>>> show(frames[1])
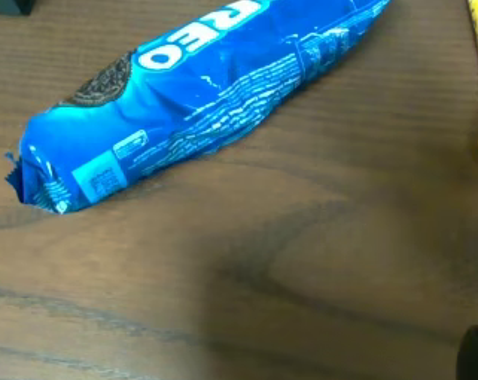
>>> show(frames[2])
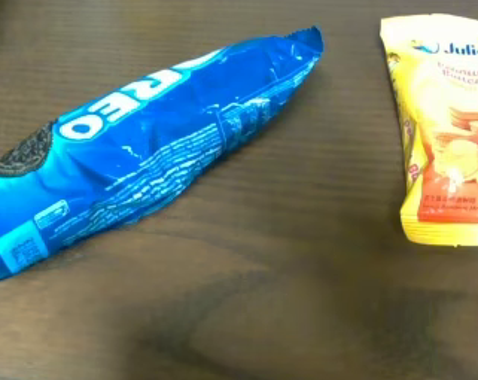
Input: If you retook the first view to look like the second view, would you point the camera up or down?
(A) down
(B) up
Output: B
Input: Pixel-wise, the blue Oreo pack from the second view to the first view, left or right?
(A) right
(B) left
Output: A
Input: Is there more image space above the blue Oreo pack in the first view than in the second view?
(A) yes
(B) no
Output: B
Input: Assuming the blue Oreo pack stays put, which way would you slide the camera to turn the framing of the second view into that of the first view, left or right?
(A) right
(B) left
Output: B
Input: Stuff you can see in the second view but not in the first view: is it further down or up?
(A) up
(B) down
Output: A
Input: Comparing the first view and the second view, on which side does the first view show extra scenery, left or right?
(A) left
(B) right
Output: A
